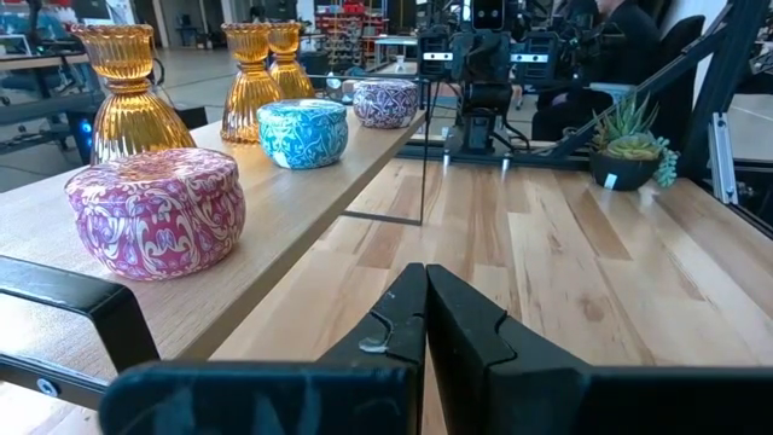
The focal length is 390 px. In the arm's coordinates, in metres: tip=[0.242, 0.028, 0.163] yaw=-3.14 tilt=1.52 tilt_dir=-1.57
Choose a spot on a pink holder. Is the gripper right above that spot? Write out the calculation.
Pink holder: at (155, 212)
Spot straight below the gripper: below the picture
Gap right in the picture ≈ -0.095 m
Gap up in the picture ≈ 0.036 m
Picture right, in the arm's axes = (cos(yaw), sin(yaw)) = (cos(-3.14), sin(-3.14)) = (-1.000, -0.002)
Picture up, in the arm's axes = (-sin(yaw), cos(yaw)) = (0.002, -1.000)
Move = gap right * picture right + gap up * picture up = -0.095 * (-1.000, -0.002) + 0.036 * (0.002, -1.000) = (0.095, -0.036) m
Target = tip + move = (0.242, 0.028) + (0.095, -0.036) = (0.337, -0.008) m
Distance to move = sqrt(0.095^2 + (-0.036)^2) = 0.102 m
Lined up (within 0.02 m)? 0.102 >= 0.02, so no
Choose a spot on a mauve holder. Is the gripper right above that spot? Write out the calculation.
Mauve holder: at (387, 103)
Spot straight below the gripper: below the picture
Gap right in the picture ≈ -0.016 m
Gap up in the picture ≈ 0.280 m
Picture right, in the arm's axes = (cos(yaw), sin(yaw)) = (cos(-3.14), sin(-3.14)) = (-1.000, -0.002)
Picture up, in the arm's axes = (-sin(yaw), cos(yaw)) = (0.002, -1.000)
Move = gap right * picture right + gap up * picture up = -0.016 * (-1.000, -0.002) + 0.280 * (0.002, -1.000) = (0.017, -0.280) m
Target = tip + move = (0.242, 0.028) + (0.017, -0.280) = (0.259, -0.252) m
Distance to move = sqrt(0.017^2 + (-0.280)^2) = 0.281 m
Lined up (within 0.02 m)? 0.281 >= 0.02, so no
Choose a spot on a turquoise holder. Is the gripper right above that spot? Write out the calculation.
Turquoise holder: at (302, 131)
Spot straight below the gripper: below the picture
Gap right in the picture ≈ -0.071 m
Gap up in the picture ≈ 0.171 m
Picture right, in the arm's axes = (cos(yaw), sin(yaw)) = (cos(-3.14), sin(-3.14)) = (-1.000, -0.002)
Picture up, in the arm's axes = (-sin(yaw), cos(yaw)) = (0.002, -1.000)
Move = gap right * picture right + gap up * picture up = -0.071 * (-1.000, -0.002) + 0.171 * (0.002, -1.000) = (0.071, -0.171) m
Target = tip + move = (0.242, 0.028) + (0.071, -0.171) = (0.313, -0.143) m
Distance to move = sqrt(0.071^2 + (-0.171)^2) = 0.185 m
Lined up (within 0.02 m)? 0.185 >= 0.02, so no
